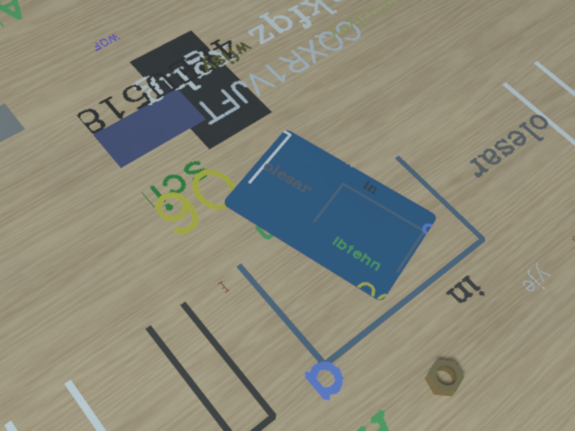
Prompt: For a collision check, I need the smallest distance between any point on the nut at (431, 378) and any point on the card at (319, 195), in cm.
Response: 3.5 cm

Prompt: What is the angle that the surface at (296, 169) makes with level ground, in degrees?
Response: 0 degrees

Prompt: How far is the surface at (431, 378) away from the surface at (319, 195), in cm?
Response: 9.9 cm

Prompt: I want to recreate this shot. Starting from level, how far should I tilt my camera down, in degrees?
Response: 59 degrees

